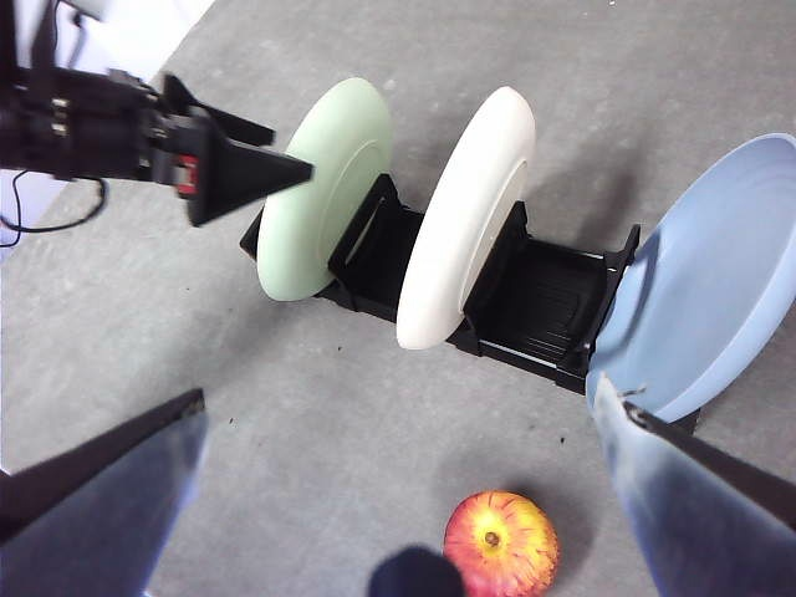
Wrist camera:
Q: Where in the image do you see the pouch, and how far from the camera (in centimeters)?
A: I can't tell, because I don't see any pouch.
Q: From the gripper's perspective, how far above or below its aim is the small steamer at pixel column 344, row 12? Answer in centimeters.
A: I don't see the small steamer anywhere in the frame.
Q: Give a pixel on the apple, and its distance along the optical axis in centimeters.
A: column 503, row 544, 34.3 centimeters
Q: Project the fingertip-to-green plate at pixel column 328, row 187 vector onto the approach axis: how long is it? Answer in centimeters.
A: 30.4 centimeters.
